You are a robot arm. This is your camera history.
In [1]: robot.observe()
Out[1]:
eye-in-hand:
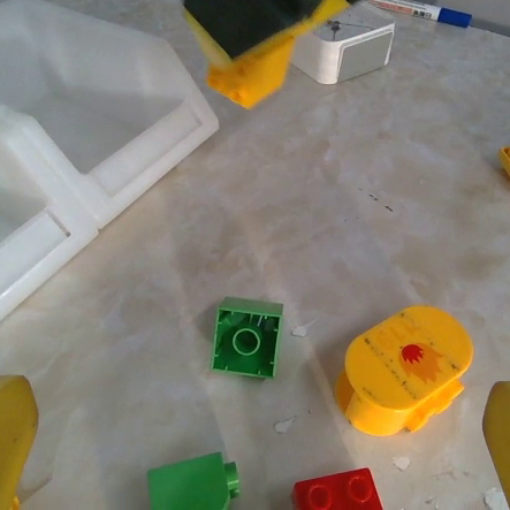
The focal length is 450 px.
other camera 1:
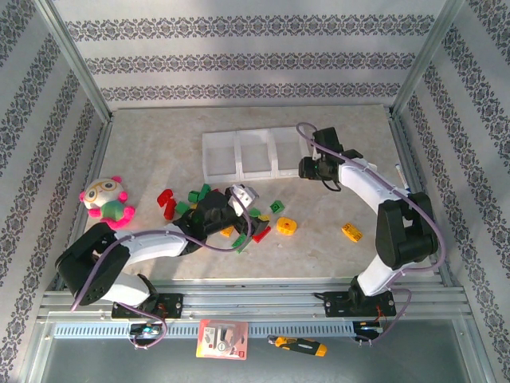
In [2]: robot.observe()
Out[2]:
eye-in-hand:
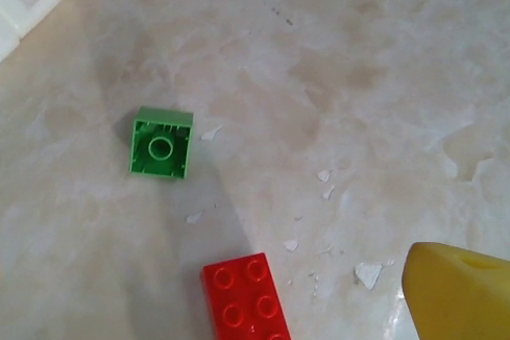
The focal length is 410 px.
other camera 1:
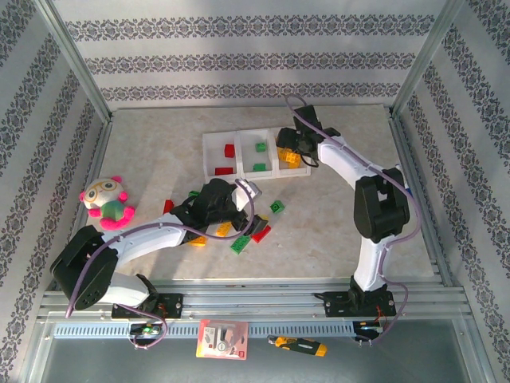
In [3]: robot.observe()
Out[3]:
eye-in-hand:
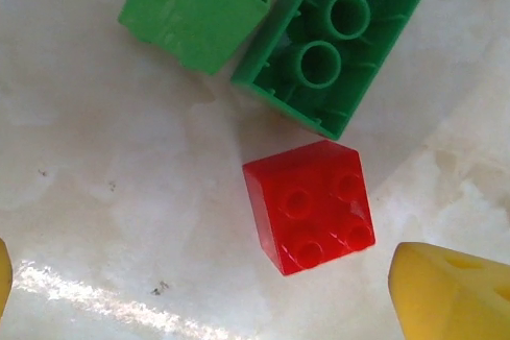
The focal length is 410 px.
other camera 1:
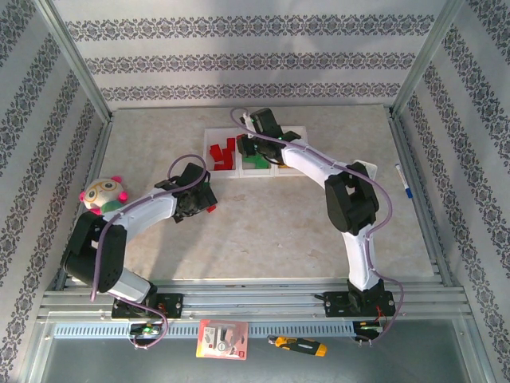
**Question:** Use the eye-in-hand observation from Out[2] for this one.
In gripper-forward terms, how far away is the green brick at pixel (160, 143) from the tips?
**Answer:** 5.0 inches

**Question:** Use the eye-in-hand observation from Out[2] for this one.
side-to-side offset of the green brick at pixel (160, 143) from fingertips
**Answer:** left: 0.9 inches

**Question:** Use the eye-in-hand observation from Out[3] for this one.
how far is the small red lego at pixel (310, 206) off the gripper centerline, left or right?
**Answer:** right: 1.2 inches

